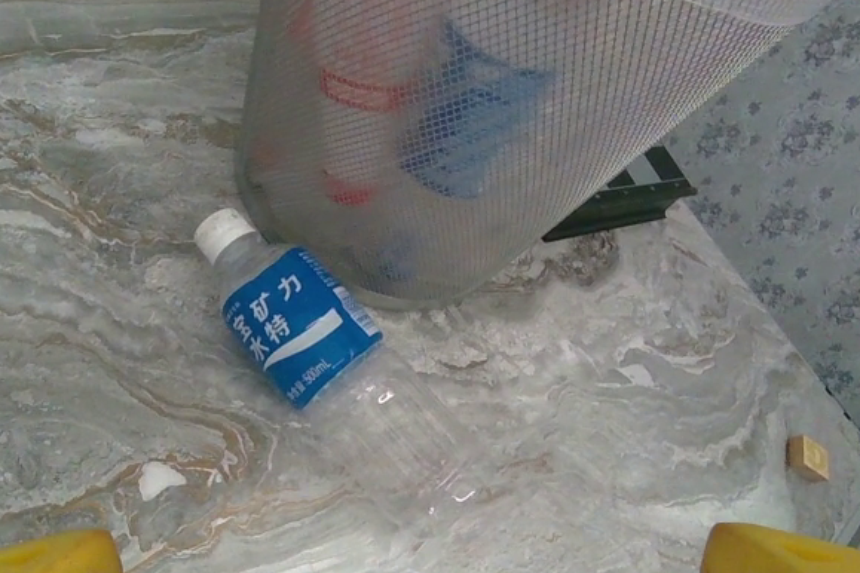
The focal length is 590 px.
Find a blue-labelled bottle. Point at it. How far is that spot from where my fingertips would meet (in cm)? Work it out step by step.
Where the fingertips would meet: pixel (407, 560), depth ≈ 9.3 cm
Blue-labelled bottle: pixel (297, 324), depth ≈ 29.4 cm
Forward = object depth − fingertip depth = 29.4 − 9.3 = 20.1 cm
Right of the fingertips ≈ -5.2 cm
Down from the fingertips ≈ -4.3 cm
Total distance = √(forward² + right² + down²) = √(20.1² + (-5.2)² + (-4.3)²) = 21.2 cm
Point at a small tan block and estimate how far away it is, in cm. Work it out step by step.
Position in the image: (805, 454)
Edge pixels: (808, 437), (808, 480)
Size in pixels = 480 − 437 = 43 px
Real size ≈ 3.7 cm
Distance from the camera = focal length × real size ÷ size in pixels = 590 × 3.7 ÷ 43 = 50.8 cm
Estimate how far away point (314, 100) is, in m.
0.27
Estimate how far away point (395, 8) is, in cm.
21.6
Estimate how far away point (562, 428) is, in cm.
41.2
